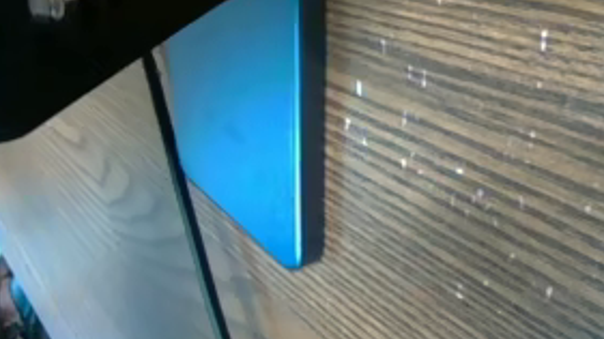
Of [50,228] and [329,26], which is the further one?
[50,228]

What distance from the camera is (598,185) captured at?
0.105m

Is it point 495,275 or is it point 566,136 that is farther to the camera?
point 495,275

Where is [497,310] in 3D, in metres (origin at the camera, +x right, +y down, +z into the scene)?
(0.038, 0.027, 0.133)

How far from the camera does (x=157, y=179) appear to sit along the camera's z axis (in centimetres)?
28.3

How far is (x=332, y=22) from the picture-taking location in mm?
155

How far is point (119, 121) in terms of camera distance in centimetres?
30.8

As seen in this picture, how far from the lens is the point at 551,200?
4.48 inches

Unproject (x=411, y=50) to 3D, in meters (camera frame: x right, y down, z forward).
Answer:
(0.022, -0.023, 0.134)

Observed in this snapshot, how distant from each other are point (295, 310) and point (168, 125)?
0.274 feet

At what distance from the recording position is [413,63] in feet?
0.441

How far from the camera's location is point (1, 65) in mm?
103

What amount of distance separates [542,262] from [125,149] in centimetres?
22.3

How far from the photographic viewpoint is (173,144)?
25.3 centimetres

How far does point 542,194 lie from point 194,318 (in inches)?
7.98

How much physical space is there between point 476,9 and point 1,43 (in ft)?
0.242

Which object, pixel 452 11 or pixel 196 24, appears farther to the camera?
pixel 196 24
